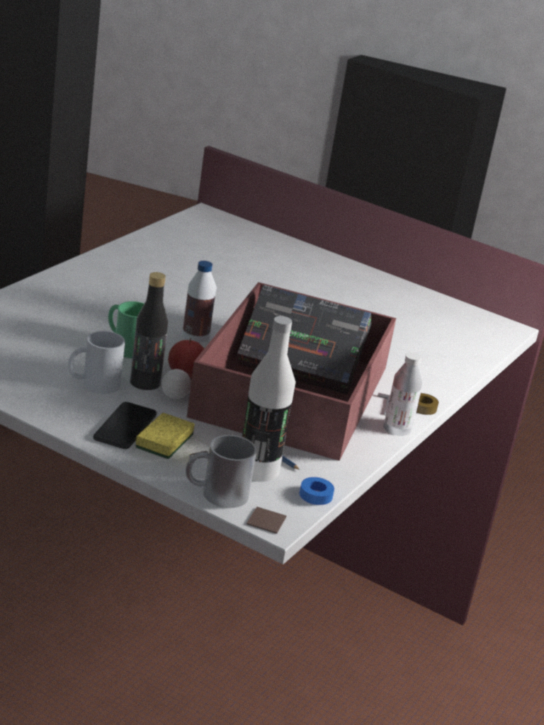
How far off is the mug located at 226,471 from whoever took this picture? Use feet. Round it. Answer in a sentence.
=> The distance between the camera and the mug located at 226,471 comes out to 7ft.
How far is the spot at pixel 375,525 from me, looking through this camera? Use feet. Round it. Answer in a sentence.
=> The camera sees the spot at pixel 375,525 at a depth of 11ft.
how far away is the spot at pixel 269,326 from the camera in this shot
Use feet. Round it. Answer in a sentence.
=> The spot at pixel 269,326 lies at roughly 9ft from the camera.
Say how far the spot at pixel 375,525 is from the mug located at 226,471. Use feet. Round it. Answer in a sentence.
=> The spot at pixel 375,525 and the mug located at 226,471 sit about 4ft from each other.
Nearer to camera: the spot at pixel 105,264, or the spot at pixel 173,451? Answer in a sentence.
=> Of the spot at pixel 105,264 and the spot at pixel 173,451, nearest the camera position is the spot at pixel 173,451.
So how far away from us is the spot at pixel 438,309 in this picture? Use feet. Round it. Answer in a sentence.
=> Seen from the camera, the spot at pixel 438,309 lies at a depth of 10ft.
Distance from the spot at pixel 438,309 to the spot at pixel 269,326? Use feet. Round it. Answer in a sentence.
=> The estimated distance from the spot at pixel 438,309 to the spot at pixel 269,326 is 2ft.
